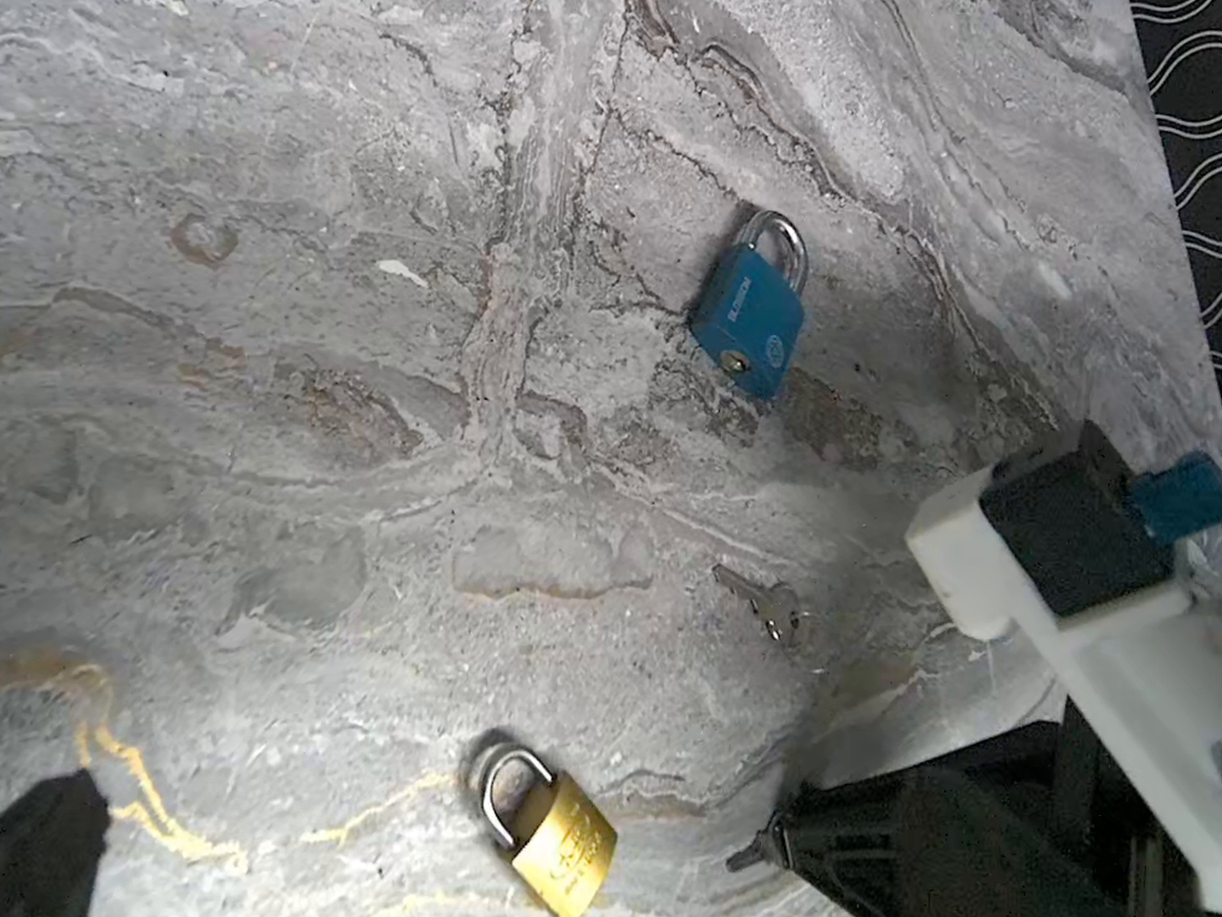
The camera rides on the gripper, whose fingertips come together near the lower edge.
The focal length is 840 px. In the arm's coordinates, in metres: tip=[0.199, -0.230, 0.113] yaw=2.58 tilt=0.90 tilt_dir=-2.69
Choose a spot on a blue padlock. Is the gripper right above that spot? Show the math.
Blue padlock: at (748, 314)
Going straight down, the gripper lands at: (220, 723)
Error right in the picture ≈ 0.158 m
Error up in the picture ≈ 0.106 m
Picture right, in the arm's axes = (cos(yaw), sin(yaw)) = (cos(2.58), sin(2.58)) = (-0.846, 0.533)
Picture up, in the arm's axes = (-sin(yaw), cos(yaw)) = (-0.533, -0.846)
Move = error right × picture right + error up × picture up = 0.158 × (-0.846, 0.533) + 0.106 × (-0.533, -0.846) = (-0.190, -0.005) m
Target = tip + move = (0.199, -0.230) + (-0.190, -0.005) = (0.009, -0.235) m
Distance to move = √((-0.190)² + (-0.005)²) = 0.190 m
Lined up (within 0.02 m)? 0.190 ≥ 0.02, so no
